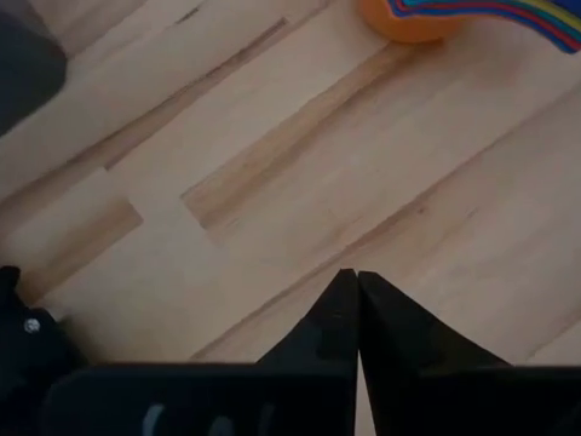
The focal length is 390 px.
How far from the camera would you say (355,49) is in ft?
0.837

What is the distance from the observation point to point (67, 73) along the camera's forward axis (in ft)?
0.877

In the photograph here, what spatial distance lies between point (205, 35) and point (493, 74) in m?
0.192

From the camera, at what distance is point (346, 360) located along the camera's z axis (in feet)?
0.195

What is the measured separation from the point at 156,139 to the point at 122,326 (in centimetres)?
12.8

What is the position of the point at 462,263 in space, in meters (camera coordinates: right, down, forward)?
(0.119, 0.031, 0.260)

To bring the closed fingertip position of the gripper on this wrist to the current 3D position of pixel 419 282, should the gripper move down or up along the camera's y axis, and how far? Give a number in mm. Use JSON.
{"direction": "down", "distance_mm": 24}

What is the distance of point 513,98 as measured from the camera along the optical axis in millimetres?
251

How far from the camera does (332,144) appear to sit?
260 millimetres

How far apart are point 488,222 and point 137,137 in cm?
24.3

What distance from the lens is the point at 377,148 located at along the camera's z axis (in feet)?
0.848

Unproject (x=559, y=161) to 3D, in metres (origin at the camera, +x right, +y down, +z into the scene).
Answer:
(0.184, -0.039, 0.251)

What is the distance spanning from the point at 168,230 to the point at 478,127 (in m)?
0.219

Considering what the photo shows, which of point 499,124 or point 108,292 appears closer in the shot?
point 499,124

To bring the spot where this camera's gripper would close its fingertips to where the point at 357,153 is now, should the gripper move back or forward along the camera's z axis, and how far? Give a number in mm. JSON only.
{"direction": "forward", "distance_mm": 152}

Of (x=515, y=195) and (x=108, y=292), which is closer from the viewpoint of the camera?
(x=515, y=195)

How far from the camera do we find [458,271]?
261mm

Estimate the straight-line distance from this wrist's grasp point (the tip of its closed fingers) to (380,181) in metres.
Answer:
0.163

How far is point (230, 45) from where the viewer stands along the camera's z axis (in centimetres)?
26.0

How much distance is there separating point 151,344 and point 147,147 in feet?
0.439

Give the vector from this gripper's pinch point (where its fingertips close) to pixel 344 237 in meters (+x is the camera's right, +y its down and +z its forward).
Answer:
(0.017, -0.007, 0.156)

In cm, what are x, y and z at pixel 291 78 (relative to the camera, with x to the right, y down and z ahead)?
(0.1, -9.2, 25.9)

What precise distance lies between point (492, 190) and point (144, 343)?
259mm

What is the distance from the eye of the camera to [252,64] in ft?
0.853
